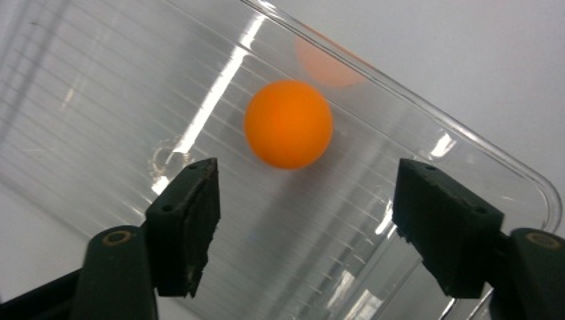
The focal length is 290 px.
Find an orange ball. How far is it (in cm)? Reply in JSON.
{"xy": [287, 123], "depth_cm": 12.2}
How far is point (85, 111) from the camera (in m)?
0.177
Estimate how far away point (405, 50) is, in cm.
15.3
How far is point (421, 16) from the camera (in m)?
0.150
